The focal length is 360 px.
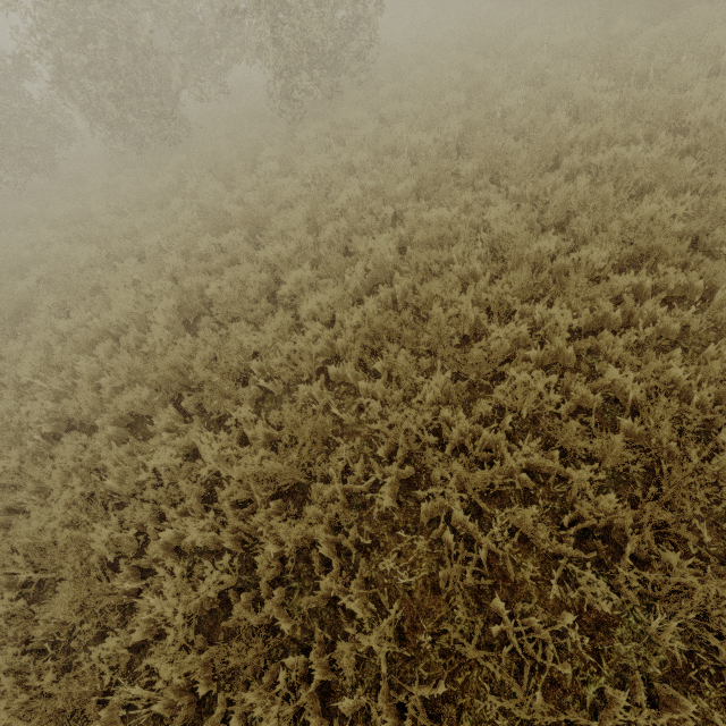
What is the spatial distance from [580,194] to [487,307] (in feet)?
6.46

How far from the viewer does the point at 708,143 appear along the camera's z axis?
5.09 meters

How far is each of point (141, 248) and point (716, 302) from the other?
10130 millimetres

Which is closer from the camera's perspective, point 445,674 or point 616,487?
point 445,674

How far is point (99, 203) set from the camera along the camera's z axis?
9445mm

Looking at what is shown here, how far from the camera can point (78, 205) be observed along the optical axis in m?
10.2

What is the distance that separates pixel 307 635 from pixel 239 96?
16035mm

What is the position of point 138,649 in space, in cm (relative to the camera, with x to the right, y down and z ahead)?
(-216, 276, 350)

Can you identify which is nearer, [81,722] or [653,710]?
[653,710]

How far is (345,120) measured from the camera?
9.13m

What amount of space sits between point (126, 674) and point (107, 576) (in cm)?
103

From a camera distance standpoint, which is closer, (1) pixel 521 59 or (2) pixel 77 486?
(2) pixel 77 486

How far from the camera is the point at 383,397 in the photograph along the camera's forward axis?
178 inches

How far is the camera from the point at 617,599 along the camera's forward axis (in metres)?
2.89

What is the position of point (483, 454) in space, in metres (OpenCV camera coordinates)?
(1.19, 0.90, 3.58)

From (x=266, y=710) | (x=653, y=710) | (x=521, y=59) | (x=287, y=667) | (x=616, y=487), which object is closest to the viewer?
(x=653, y=710)

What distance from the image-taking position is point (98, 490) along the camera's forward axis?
4539 millimetres

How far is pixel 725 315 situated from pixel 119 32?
546 inches

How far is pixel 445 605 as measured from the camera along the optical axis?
3133 mm

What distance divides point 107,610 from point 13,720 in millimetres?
860

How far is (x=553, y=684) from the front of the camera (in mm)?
2689

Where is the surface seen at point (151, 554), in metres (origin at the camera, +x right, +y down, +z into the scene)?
(-2.19, 1.98, 3.76)

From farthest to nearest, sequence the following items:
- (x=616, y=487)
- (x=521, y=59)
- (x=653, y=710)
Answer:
(x=521, y=59) > (x=616, y=487) > (x=653, y=710)
